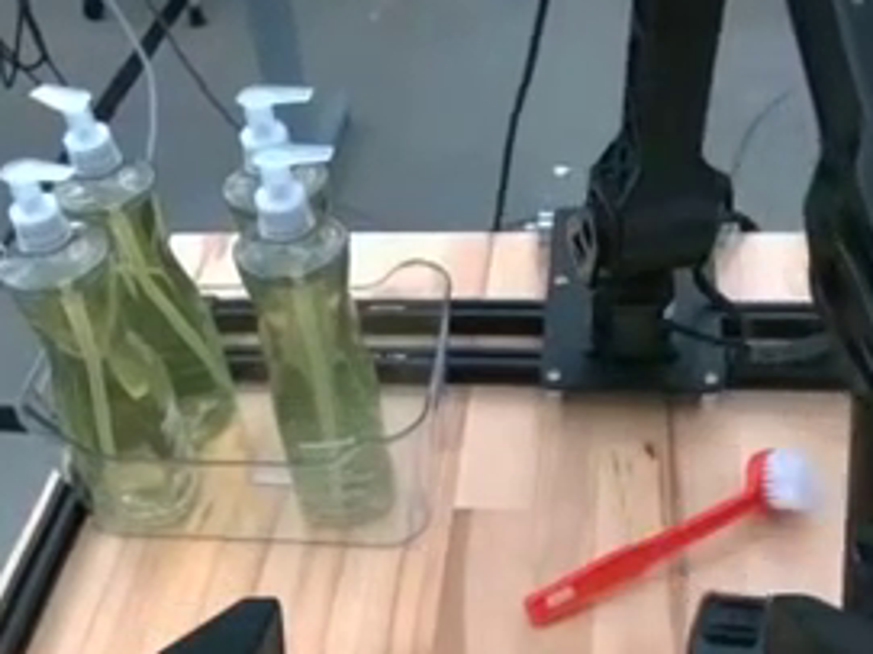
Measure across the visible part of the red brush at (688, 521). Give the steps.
Physical span ≈ 19.3 cm
Edge pixels: (525, 598), (808, 466)
Span in the image = √((808 - 525)² + (598 - 466)²) = 312 px
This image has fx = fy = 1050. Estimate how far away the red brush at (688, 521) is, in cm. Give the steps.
Distance = focal length × physical span / span in the image = 1050 × 19.3 / 312 = 65.0 cm
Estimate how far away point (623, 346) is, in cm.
71.9
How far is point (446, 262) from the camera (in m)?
0.849
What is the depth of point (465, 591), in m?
0.636
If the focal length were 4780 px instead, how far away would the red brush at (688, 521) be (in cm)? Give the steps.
Distance = focal length × physical span / span in the image = 4780 × 19.3 / 312 = 295.7 cm
